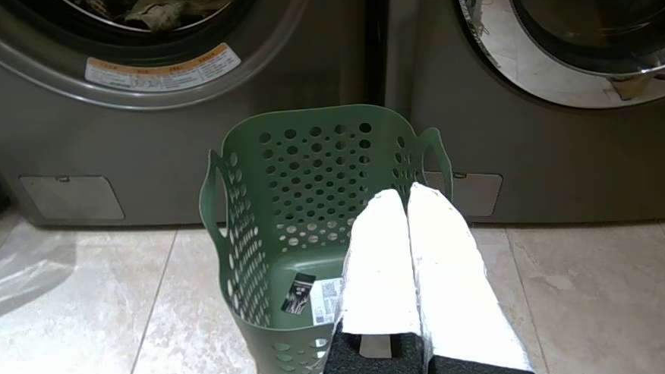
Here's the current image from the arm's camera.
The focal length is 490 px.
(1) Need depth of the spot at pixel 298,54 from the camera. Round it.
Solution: 30 inches
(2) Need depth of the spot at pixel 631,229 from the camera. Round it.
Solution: 38 inches
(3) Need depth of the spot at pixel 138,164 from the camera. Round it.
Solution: 35 inches
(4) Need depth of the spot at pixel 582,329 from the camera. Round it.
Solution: 32 inches
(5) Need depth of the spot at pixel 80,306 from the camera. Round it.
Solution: 35 inches
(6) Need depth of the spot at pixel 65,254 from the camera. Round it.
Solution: 38 inches
